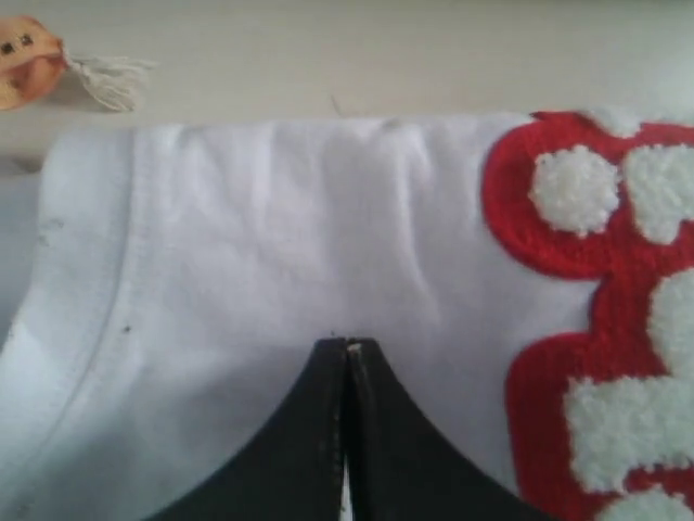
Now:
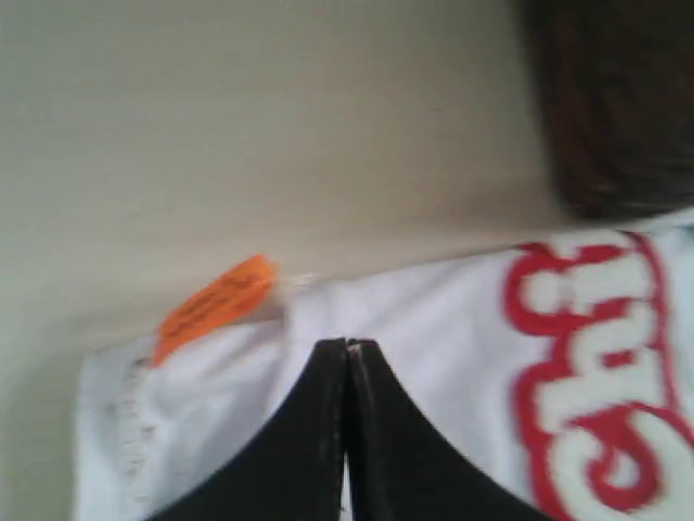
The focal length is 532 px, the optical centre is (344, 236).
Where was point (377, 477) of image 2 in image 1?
on the gripper
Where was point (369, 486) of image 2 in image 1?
on the gripper
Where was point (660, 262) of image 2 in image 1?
out of view
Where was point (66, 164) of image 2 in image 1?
out of view
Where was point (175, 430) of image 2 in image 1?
out of view
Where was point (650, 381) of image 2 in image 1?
out of view
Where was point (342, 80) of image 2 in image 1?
out of view
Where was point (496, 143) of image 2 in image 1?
out of view
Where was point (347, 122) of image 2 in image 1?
out of view
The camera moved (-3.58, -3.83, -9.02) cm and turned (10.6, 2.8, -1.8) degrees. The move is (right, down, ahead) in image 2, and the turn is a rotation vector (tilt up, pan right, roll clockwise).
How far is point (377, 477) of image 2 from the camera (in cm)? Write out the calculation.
Match in image 1: it moves with the camera, so can't triangulate
Depth ≈ 6.8 cm
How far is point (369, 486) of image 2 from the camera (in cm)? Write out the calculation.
Match in image 1: it moves with the camera, so can't triangulate
Depth ≈ 6.7 cm
